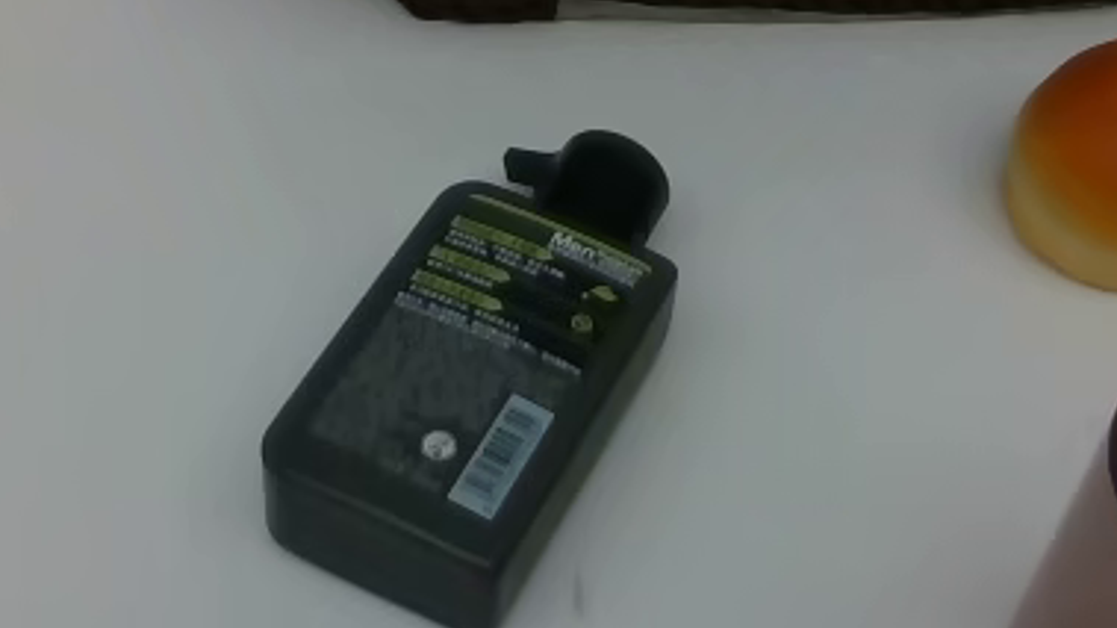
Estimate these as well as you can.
From the image, the width of the dark-green bottle is estimated at 6.7 cm.
